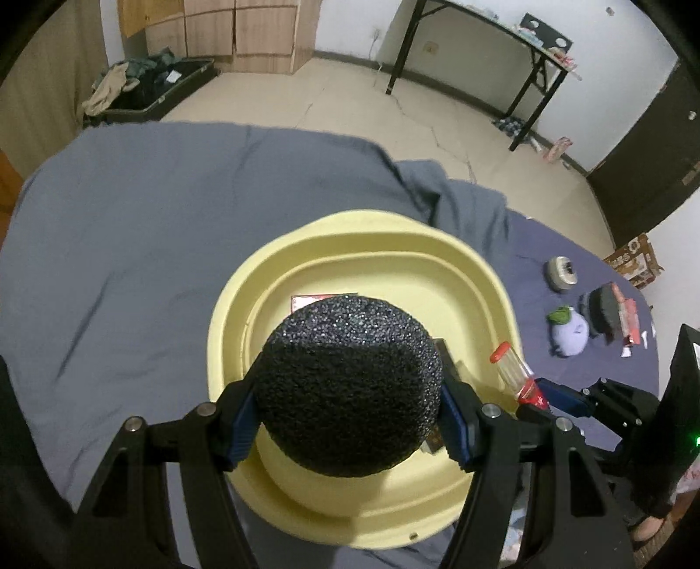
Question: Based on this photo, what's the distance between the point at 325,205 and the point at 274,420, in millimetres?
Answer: 222

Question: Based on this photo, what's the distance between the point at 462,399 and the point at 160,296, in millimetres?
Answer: 236

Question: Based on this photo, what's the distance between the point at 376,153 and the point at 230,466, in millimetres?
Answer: 327

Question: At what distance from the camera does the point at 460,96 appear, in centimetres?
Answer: 149.8

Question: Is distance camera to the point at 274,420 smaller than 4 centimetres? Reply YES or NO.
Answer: NO

